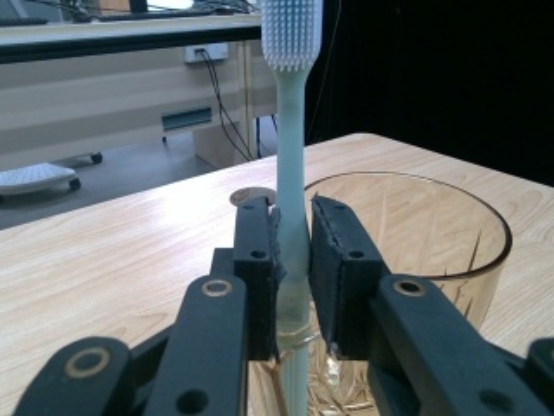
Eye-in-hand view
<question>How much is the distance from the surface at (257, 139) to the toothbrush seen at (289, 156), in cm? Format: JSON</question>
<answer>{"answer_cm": 162.3}</answer>
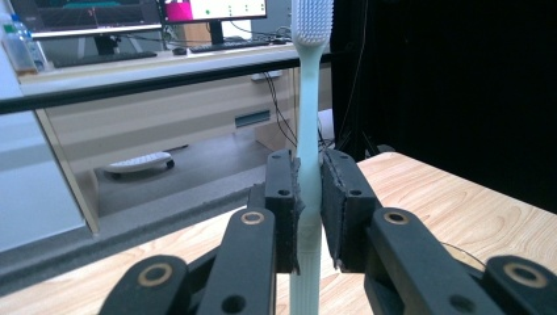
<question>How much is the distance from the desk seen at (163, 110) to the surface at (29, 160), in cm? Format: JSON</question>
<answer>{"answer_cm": 53.4}</answer>
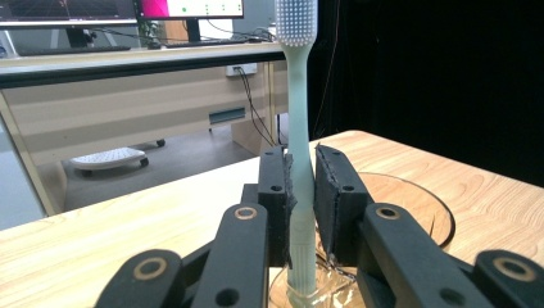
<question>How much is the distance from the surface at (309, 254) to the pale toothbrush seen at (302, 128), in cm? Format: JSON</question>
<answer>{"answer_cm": 5.0}</answer>
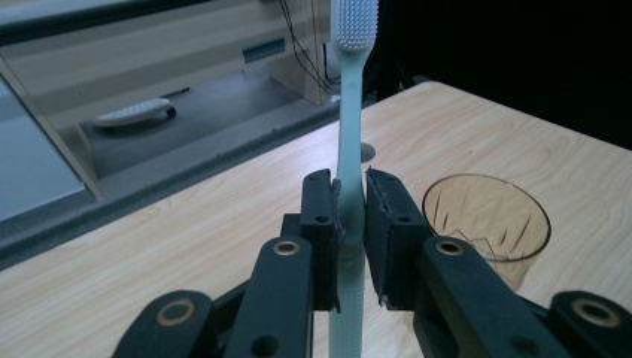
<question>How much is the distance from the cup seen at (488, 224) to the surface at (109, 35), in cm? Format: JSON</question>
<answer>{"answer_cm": 132.7}</answer>
